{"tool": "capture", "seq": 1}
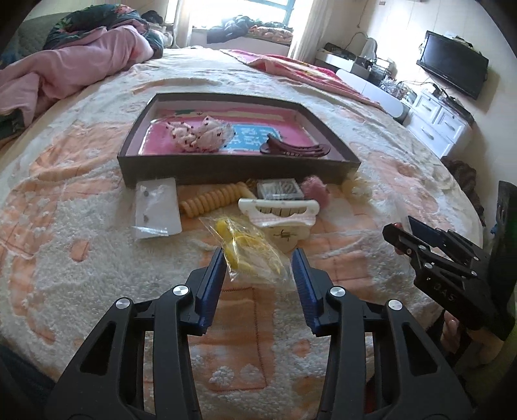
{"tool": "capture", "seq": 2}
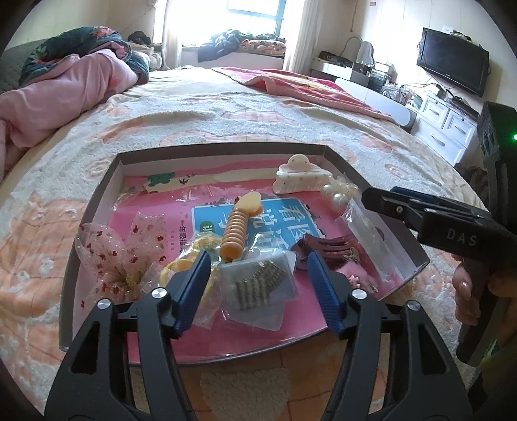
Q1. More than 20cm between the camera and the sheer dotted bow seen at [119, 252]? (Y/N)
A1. N

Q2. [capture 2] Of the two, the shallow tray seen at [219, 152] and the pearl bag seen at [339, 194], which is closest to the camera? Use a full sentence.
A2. Of the shallow tray seen at [219, 152] and the pearl bag seen at [339, 194], the camera is closer to the pearl bag.

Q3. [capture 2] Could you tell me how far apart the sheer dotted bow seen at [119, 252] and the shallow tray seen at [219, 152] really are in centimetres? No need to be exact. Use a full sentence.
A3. Taking depth into account, the sheer dotted bow seen at [119, 252] and the shallow tray seen at [219, 152] are 18cm apart.

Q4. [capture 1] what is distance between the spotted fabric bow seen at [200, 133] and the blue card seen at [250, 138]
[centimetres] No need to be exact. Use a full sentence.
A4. Between the spotted fabric bow seen at [200, 133] and the blue card seen at [250, 138], the distance is 10cm.

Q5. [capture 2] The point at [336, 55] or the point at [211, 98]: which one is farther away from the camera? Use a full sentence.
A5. Of the point at [336, 55] and the point at [211, 98], the one with the larger depth is the point at [336, 55].

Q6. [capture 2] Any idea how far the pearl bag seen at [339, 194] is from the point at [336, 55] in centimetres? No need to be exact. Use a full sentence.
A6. As the crow flies, the pearl bag seen at [339, 194] to the point at [336, 55] is 311cm.

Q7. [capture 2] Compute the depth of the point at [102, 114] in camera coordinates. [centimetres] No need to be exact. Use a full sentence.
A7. The point at [102, 114] has a depth from the camera of 39cm.

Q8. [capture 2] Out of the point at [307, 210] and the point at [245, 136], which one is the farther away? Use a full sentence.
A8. Of the pair the point at [307, 210] and the point at [245, 136], the one farther out is the point at [245, 136].

